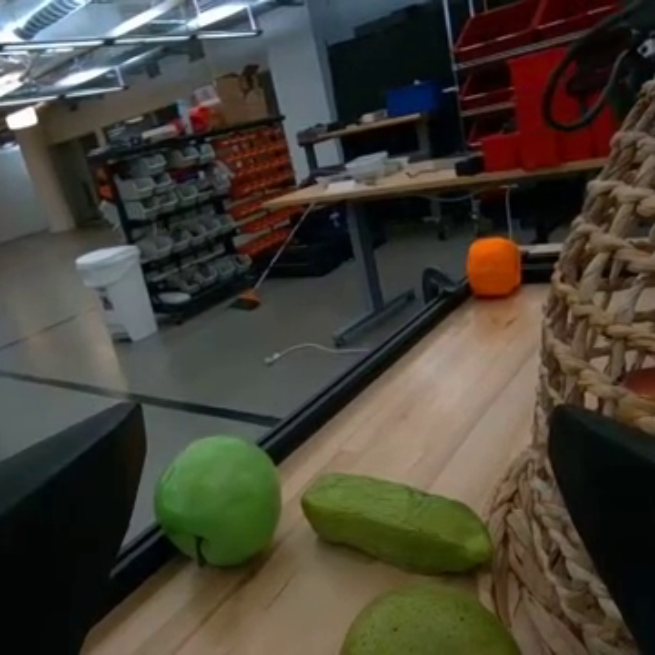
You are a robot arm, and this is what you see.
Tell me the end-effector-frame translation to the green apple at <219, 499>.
2.5 inches to the left, 6.4 inches down and 8.0 inches forward
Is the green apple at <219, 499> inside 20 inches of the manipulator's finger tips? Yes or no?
yes
